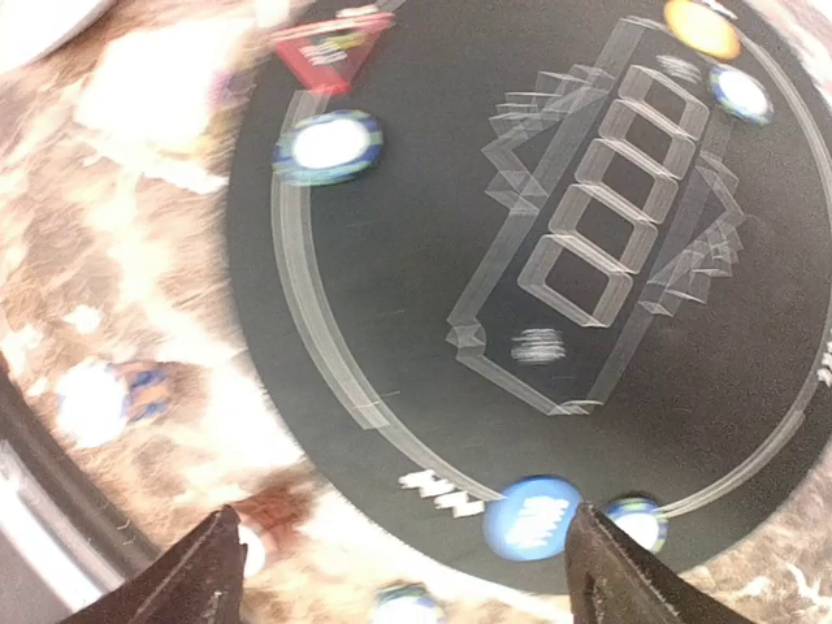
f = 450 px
### Would the fingers be to the left of the chip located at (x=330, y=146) in this picture?
1: No 2: Yes
1

### Which lies at a smaller distance from the gripper's fingertips, the orange BIG BLIND disc located at (x=700, y=26) or the blue button disc located at (x=527, y=525)?
1: the orange BIG BLIND disc 2: the blue button disc
2

### Picture-wise, does getting the chip to the orange BIG BLIND disc located at (x=700, y=26) require moving it down or up?
1: down 2: up
2

### Does pushing the gripper 7.6 cm ahead make its fingertips overshoot the chip?
1: No 2: Yes
1

